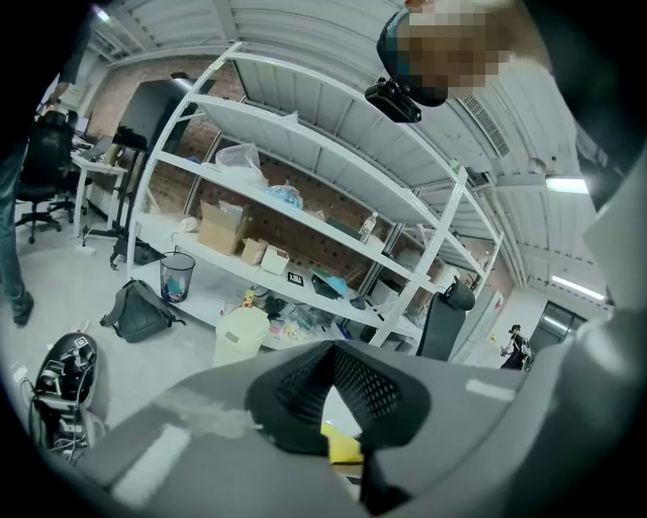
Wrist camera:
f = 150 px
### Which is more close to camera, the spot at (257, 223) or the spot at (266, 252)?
The closer one is the spot at (266, 252).

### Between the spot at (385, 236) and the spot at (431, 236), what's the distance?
19.6 inches

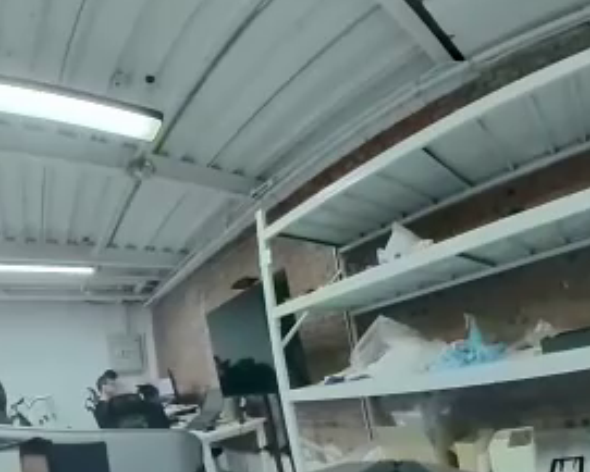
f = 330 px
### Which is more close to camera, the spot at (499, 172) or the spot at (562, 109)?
The closer one is the spot at (562, 109).

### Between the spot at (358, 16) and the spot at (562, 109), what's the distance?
47.1 inches

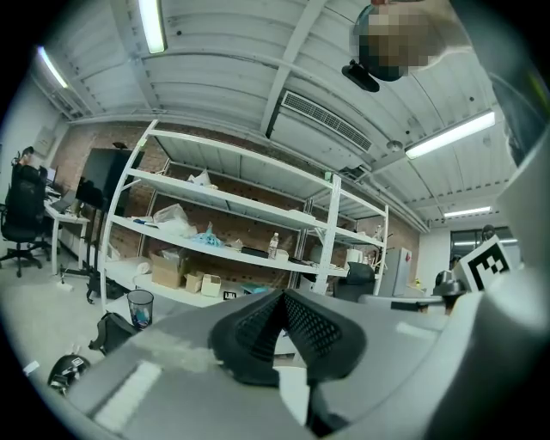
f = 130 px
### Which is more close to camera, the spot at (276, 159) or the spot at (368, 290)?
The closer one is the spot at (368, 290).

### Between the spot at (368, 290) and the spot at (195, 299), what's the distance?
54.2 inches

